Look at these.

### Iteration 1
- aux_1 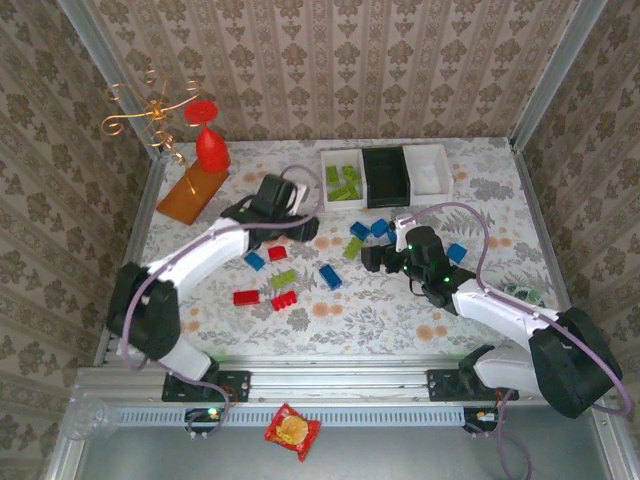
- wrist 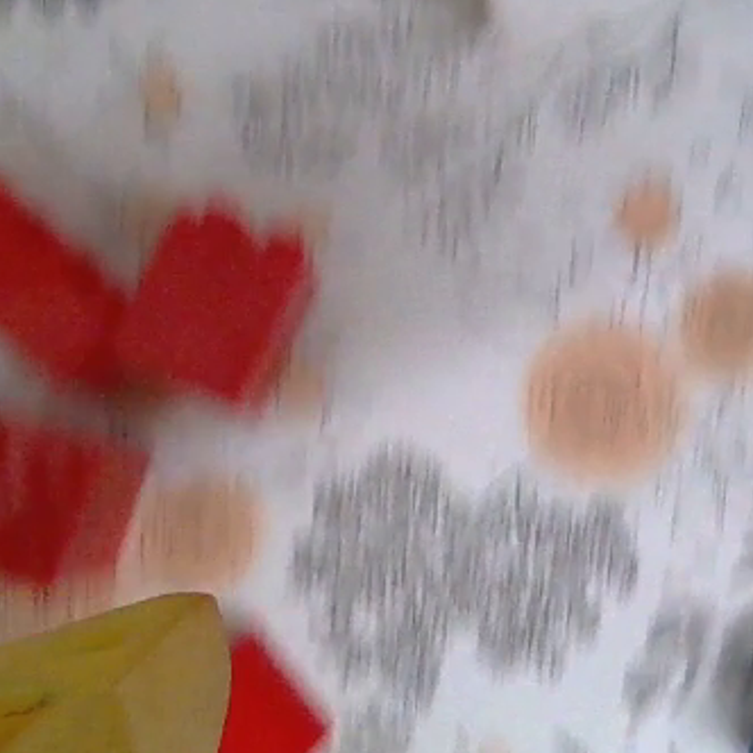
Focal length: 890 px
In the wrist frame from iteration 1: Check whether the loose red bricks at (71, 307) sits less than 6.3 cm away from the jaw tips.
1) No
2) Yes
1) No


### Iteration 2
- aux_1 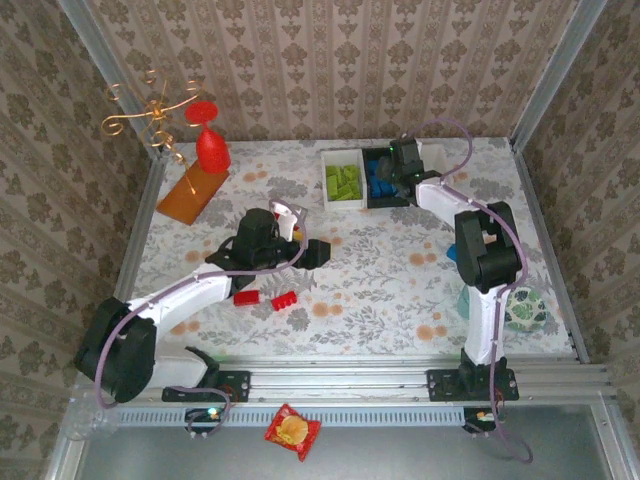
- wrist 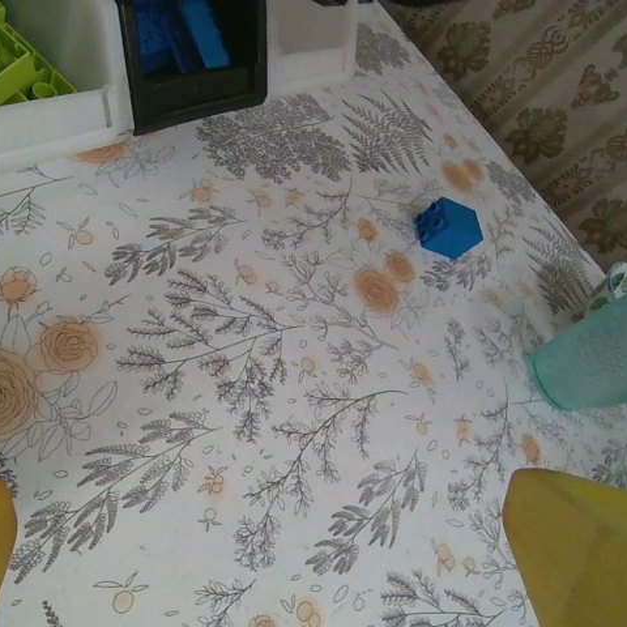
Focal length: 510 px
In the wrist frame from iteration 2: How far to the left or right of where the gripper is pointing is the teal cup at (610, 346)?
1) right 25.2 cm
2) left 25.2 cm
1) right 25.2 cm

